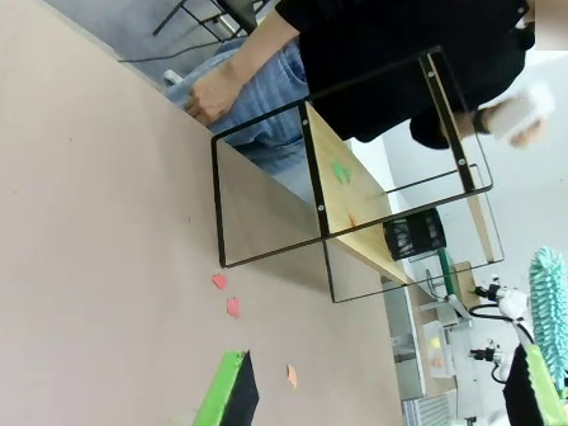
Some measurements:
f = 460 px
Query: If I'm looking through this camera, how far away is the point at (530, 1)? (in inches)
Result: 31.4 in
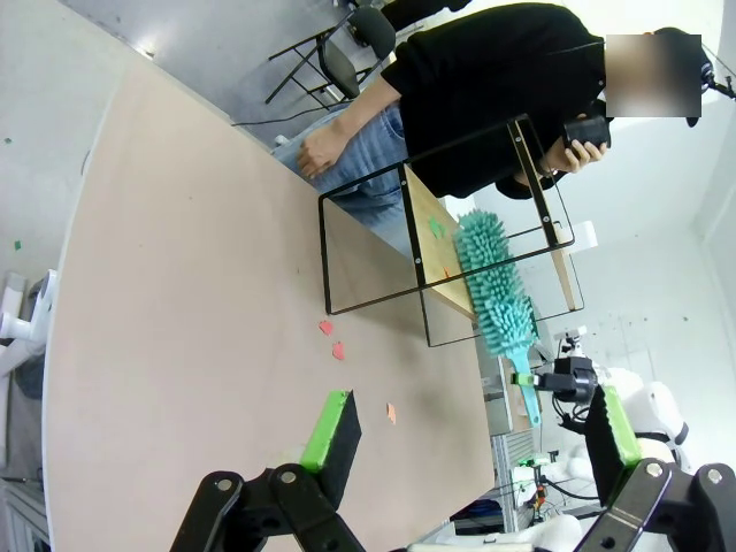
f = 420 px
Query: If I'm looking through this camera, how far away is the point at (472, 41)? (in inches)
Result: 30.6 in
